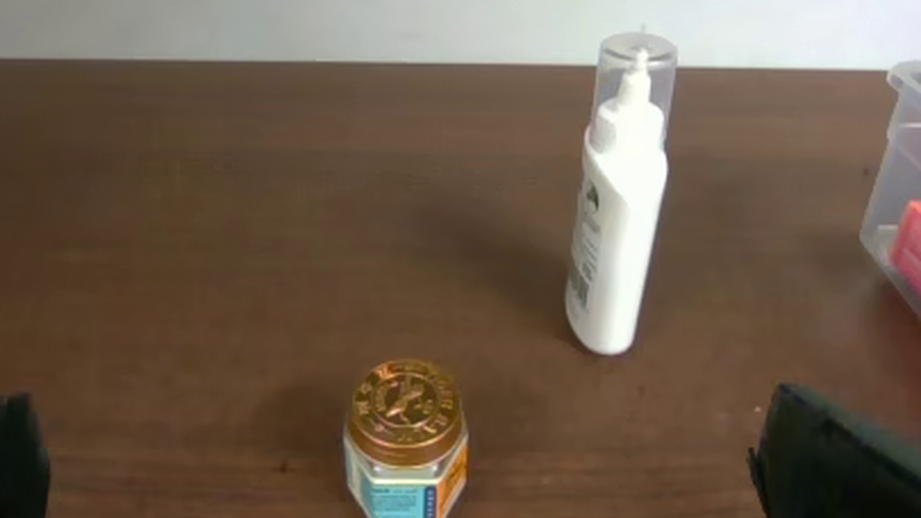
If the photo were rotated 180 degrees, which side of the small gold-lidded jar at (403,439) would the white squeeze bottle at (626,169) be on, left or right?
left
Which sits closer to the frame's right border: the small gold-lidded jar at (403,439) or the white squeeze bottle at (626,169)?
the white squeeze bottle
